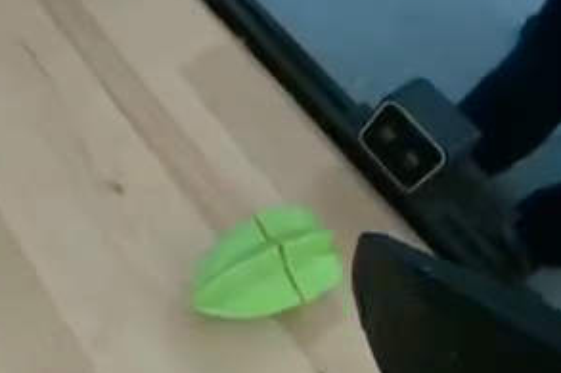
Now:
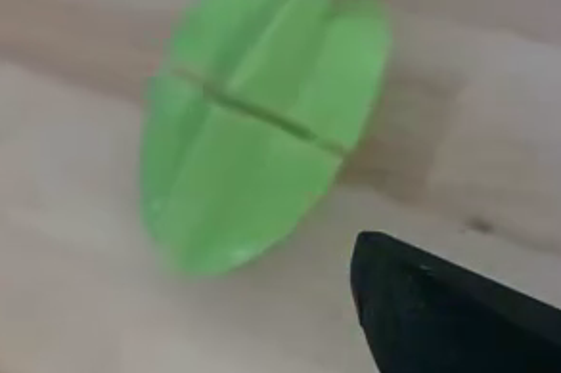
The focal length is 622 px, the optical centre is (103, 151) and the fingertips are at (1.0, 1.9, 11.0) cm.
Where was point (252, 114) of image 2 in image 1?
[282, 260]
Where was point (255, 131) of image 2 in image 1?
[278, 267]
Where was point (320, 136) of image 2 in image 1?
[297, 287]
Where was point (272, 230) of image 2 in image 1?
[250, 312]
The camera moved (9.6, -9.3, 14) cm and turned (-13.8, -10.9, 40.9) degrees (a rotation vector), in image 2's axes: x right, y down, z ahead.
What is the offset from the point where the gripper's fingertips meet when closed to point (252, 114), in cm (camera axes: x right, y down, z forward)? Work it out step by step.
In image 1: (282, 260)
Lens distortion: small
Without the rotation = (282, 260) rotated by (13.8, 10.9, -40.9) degrees = (390, -77)
Shift in y = -77 − 114 = -191 px
Pixels from centre = -77 − 151 = -228 px
Depth = (focal length × move down − pixels from centre × move ahead) / shift = (622 × (-9.3) − (-228) × 14) / (-191) = (-5784.6 − (-3192)) / (-191) = -2592.6 / (-191) = 13.6 cm
Right of the camera = (x − centre x) × depth / focal length = (252 − 103) × 13.6 / 622 = 3.3 cm
Down from the camera = (y − centre y) × depth / focal length = (114 − 151) × 13.6 / 622 = -0.8 cm
Offset = (right, down, depth) − fingertips = (3.3, -0.8, 13.6) − (1.0, 1.9, 11.0) = (2.3, -2.7, 2.6) cm
Between the fingers? no
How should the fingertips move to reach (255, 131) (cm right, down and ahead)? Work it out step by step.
In image 1: (278, 267)
Lens distortion: small
Without the rotation = (278, 267) rotated by (13.8, 10.9, -40.9) degrees = (391, -68)
Shift in y = -68 − 131 = -199 px
Pixels from centre = -68 − 151 = -219 px
Depth = (focal length × move down − pixels from centre × move ahead) / shift = (622 × (-9.3) − (-219) × 14) / (-199) = (-5784.6 − (-3066)) / (-199) = -2718.6 / (-199) = 13.7 cm
Right of the camera = (x − centre x) × depth / focal length = (255 − 103) × 13.7 / 622 = 3.3 cm
Down from the camera = (y − centre y) × depth / focal length = (131 − 151) × 13.7 / 622 = -0.4 cm
Offset = (right, down, depth) − fingertips = (3.3, -0.4, 13.7) − (1.0, 1.9, 11.0) = (2.3, -2.3, 2.7) cm
Between the fingers? no
